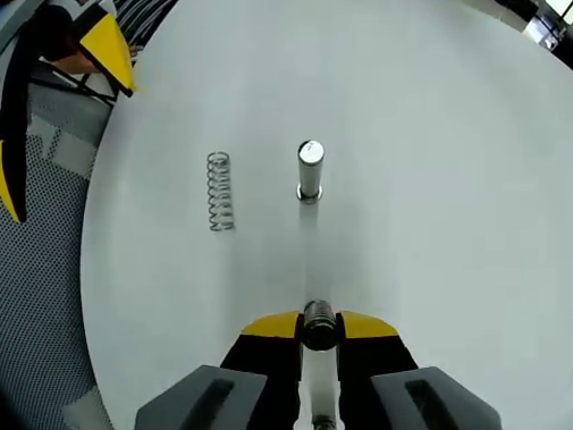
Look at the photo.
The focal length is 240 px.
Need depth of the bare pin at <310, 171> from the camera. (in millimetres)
112 millimetres

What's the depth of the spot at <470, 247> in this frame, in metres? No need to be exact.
0.14 metres

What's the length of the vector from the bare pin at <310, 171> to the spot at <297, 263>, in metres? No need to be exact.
0.06 metres

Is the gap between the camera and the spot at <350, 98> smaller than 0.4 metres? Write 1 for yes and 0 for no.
1

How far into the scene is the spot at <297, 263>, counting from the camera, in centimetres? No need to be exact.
15 centimetres

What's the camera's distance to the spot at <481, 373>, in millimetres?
112 millimetres

